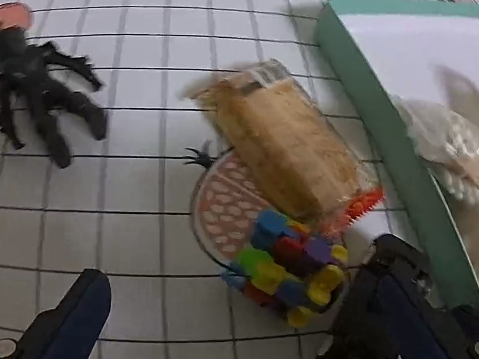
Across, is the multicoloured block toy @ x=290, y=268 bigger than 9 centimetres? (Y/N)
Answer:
N
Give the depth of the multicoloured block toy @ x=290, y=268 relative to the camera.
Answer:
about 0.132 metres
